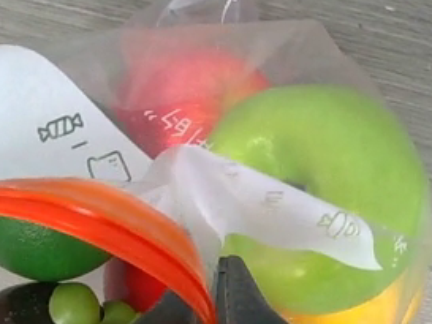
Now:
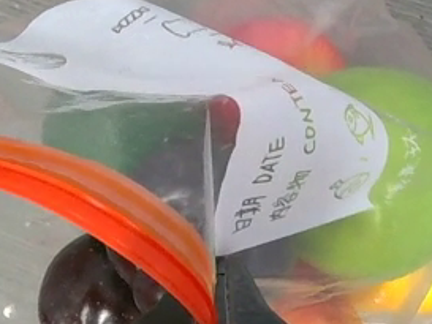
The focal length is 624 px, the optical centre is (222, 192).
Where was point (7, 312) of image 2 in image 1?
out of view
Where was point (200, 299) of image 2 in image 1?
on the gripper
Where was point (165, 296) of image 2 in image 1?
on the gripper
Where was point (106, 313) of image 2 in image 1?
out of view
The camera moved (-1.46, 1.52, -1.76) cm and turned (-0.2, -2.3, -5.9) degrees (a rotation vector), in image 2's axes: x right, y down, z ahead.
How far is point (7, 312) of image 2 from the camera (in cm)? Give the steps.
Same point in image 1: out of view, so can't triangulate
Depth ≈ 38.2 cm
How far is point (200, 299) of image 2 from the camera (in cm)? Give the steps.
Same point in image 1: it moves with the camera, so can't triangulate
Depth ≈ 10.9 cm
